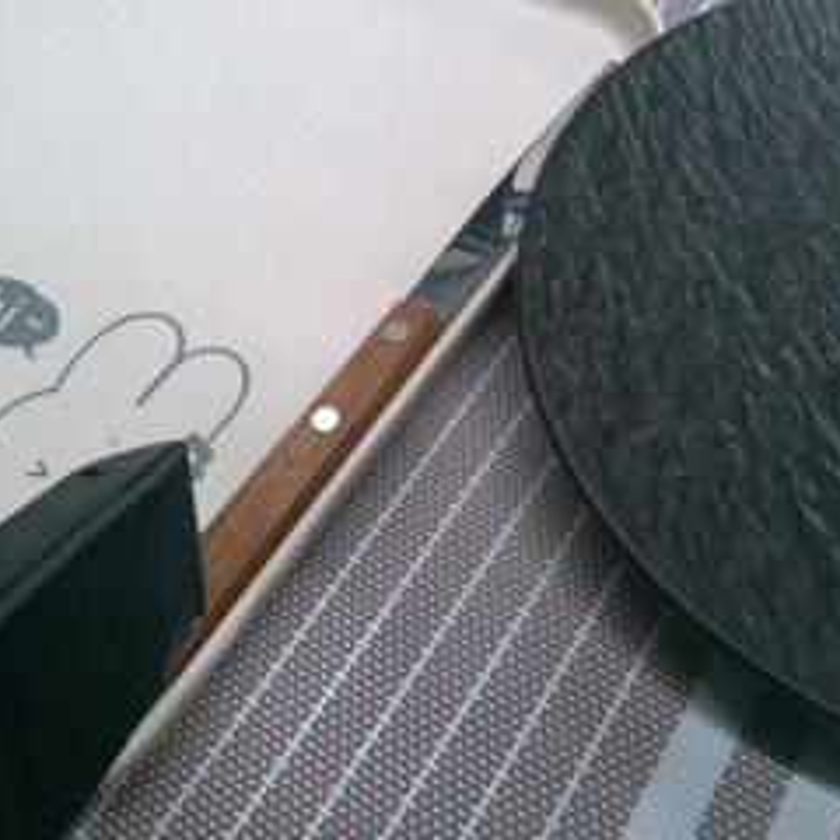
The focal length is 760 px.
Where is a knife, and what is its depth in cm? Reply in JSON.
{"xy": [253, 523], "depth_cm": 15.9}
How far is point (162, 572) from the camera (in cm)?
8.2
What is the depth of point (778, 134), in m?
0.20
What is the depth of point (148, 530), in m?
0.08
